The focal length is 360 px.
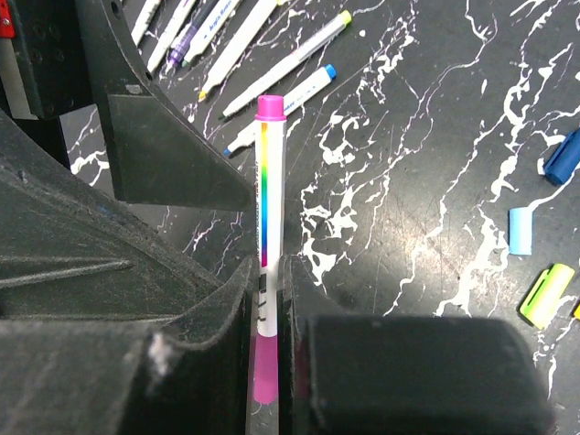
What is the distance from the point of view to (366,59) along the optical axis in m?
0.285

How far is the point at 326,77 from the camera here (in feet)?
0.925

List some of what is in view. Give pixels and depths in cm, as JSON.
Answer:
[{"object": "magenta-capped pen", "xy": [266, 181], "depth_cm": 13.0}, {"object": "dark blue cap", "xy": [566, 156], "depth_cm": 22.8}]

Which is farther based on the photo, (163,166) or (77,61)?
(163,166)

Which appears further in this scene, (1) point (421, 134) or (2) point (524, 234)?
(1) point (421, 134)

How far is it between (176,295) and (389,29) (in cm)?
26.8

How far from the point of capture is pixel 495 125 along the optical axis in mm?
251

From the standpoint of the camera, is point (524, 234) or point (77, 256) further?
point (524, 234)

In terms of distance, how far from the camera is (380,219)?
264mm

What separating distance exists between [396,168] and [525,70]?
0.111 meters

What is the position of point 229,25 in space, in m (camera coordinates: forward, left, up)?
(0.326, 0.055, 0.174)

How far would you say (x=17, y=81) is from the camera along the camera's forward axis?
135mm

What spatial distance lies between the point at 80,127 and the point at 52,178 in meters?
0.316

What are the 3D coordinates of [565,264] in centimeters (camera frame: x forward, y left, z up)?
(22.8, -17.7, -3.0)

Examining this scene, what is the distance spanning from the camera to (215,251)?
11.72 inches

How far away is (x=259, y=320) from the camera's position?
15.5 cm

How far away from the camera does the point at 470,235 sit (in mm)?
246

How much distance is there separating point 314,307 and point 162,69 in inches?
12.76
